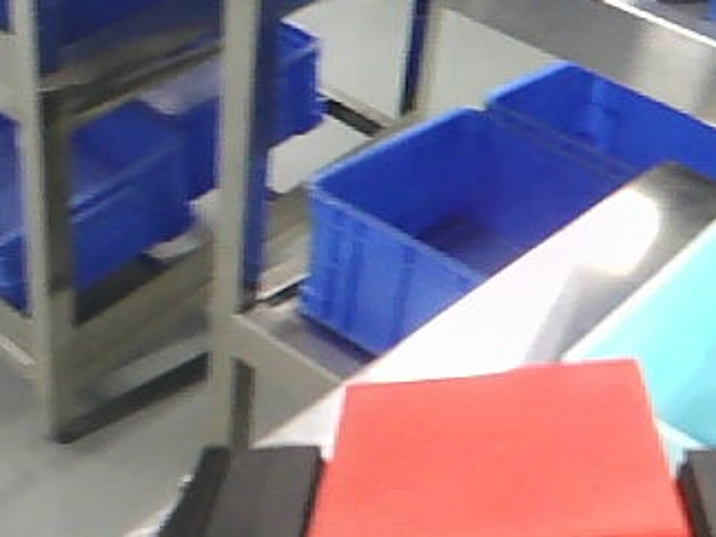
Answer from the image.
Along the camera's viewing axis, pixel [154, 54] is 4.4 feet out.
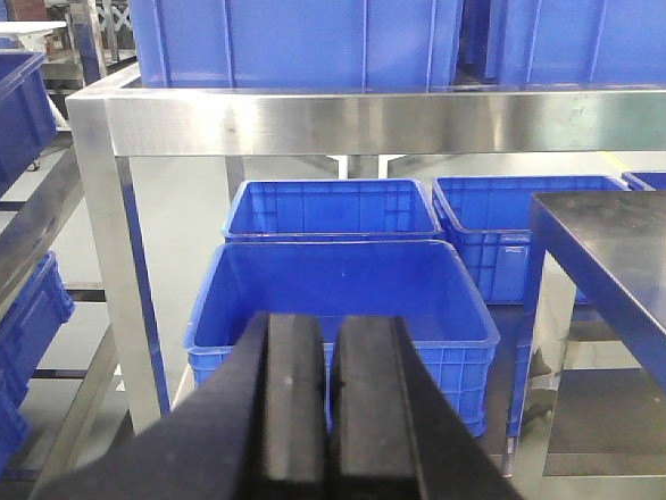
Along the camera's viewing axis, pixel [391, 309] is 3.6 feet out.
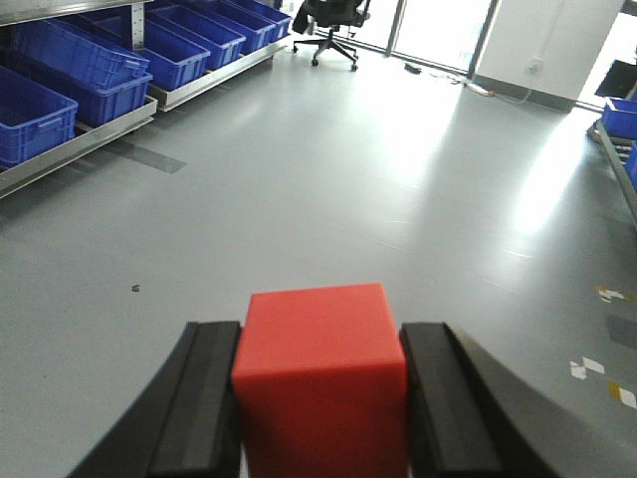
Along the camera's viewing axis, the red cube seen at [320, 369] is 0.3 feet out.
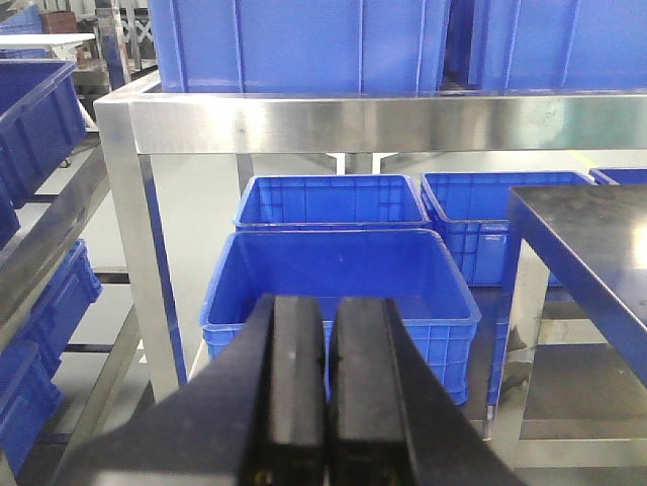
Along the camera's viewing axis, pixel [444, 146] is 1.8 feet out.
